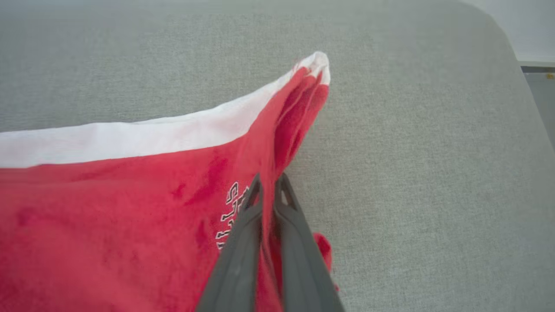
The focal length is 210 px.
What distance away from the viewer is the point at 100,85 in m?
0.198

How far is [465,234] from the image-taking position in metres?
0.183

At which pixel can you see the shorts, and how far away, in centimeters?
(130, 195), 16.7 centimeters

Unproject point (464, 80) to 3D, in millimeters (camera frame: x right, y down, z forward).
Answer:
(201, -99, 221)

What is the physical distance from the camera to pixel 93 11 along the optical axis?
0.754 feet

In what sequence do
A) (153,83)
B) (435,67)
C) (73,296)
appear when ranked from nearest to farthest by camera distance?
(73,296) < (153,83) < (435,67)

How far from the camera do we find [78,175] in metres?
0.171

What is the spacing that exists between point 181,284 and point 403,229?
18.3cm

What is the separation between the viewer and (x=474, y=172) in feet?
0.643

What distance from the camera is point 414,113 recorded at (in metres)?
0.205

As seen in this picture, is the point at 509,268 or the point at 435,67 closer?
the point at 509,268

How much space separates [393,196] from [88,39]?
347 millimetres

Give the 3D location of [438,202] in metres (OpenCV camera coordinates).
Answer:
(0.144, 0.027, 0.187)

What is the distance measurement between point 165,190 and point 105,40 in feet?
0.608

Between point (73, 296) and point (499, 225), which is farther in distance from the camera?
point (499, 225)

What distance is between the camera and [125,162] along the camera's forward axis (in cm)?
17.5

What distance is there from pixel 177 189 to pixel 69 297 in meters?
0.110

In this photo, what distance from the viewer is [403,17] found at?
24.0 cm
